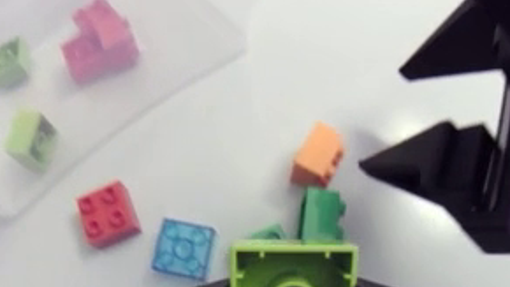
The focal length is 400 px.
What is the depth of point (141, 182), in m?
0.250
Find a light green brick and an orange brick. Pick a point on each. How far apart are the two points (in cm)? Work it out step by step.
Light green brick: pixel (291, 275), depth ≈ 9.8 cm
Orange brick: pixel (317, 159), depth ≈ 23.3 cm
Offset across the image ≈ 4.0 cm
Depth offset = 23.3 - 9.8 = 13.5 cm
Distance = √(offset across the image² + depth offset²) = √(4.0² + 13.5²) = 14.1 cm
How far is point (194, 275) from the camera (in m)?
0.217
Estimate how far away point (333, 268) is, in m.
0.100
